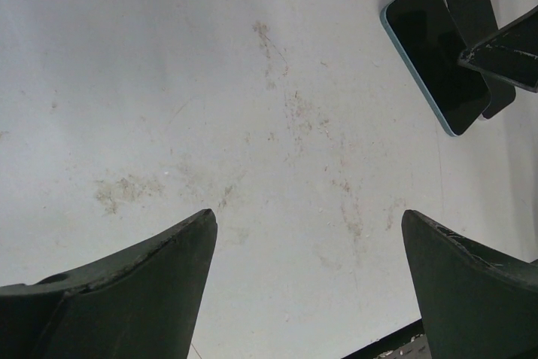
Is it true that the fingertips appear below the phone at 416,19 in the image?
yes

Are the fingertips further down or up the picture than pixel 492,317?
up

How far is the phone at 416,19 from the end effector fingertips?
~25 centimetres

